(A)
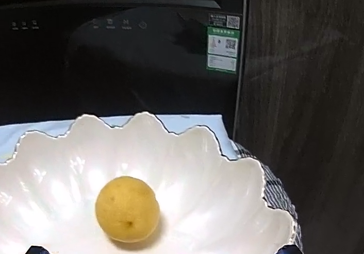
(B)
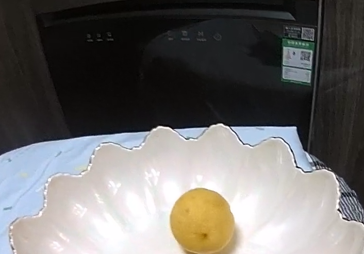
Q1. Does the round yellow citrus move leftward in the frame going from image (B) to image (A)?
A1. yes

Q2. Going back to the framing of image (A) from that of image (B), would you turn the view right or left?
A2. right

